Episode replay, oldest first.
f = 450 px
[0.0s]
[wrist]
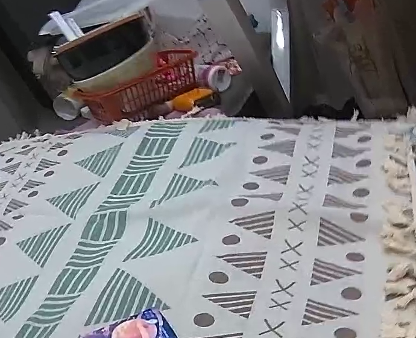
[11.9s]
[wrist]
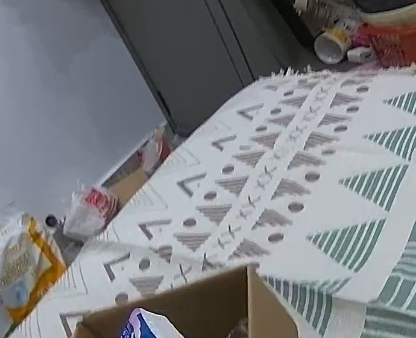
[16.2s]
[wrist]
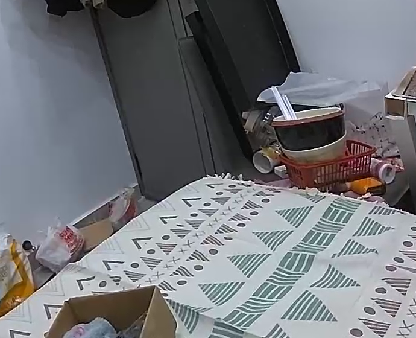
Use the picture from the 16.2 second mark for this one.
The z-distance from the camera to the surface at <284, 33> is 51.5 inches.
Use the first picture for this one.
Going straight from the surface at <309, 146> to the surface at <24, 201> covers 15.5 inches.
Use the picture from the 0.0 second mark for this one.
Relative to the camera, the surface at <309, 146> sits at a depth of 20.7 inches.
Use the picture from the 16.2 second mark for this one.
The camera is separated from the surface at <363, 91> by 38.9 inches.
